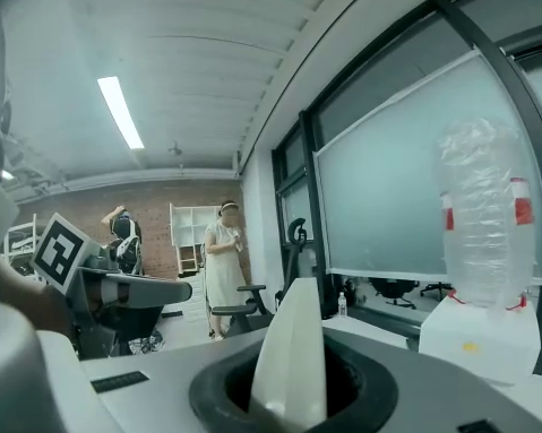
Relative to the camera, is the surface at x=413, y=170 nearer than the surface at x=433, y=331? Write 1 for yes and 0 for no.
0
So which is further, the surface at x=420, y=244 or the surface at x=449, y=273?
the surface at x=420, y=244
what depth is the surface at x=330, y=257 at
157.7 cm
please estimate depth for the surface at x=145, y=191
287.0 cm
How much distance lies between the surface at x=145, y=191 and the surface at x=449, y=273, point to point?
383.4 cm
